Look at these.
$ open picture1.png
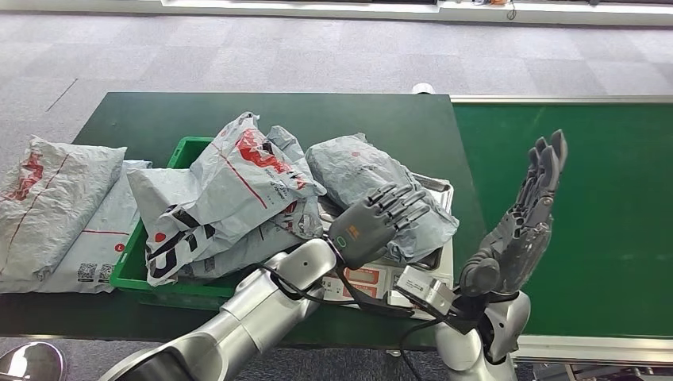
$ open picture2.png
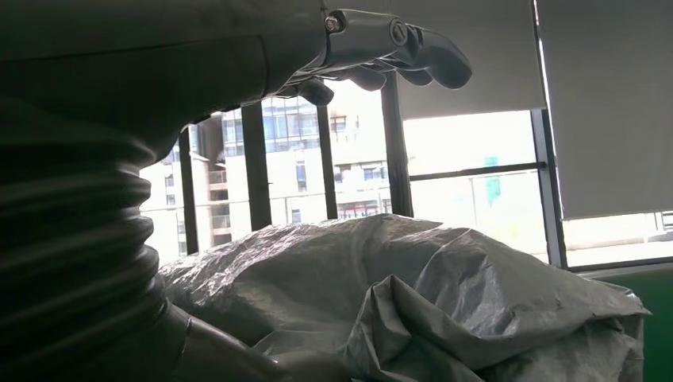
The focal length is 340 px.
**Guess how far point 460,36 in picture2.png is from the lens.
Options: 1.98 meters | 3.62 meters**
1.98 meters

